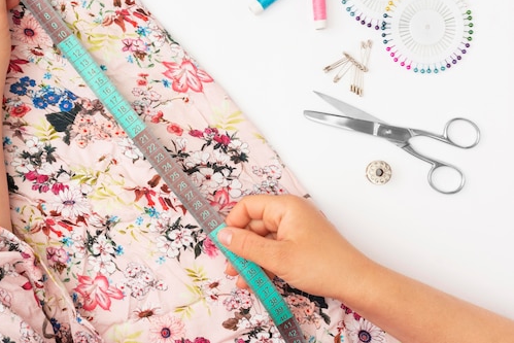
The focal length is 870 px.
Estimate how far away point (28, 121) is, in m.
0.70
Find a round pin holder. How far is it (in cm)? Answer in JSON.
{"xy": [426, 27], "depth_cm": 73.1}
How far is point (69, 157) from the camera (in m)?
0.70
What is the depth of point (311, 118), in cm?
72.4
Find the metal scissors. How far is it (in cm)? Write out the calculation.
Location: (399, 136)
Endpoints: (304, 111), (473, 146)
Span in pixels = √((473 − 304)² + (146 − 111)²) = 173 px
Actual span ≈ 14.3 cm
Depth = focal length × actual span ÷ span in pixels = 870 × 14.3 ÷ 173 = 71.9 cm
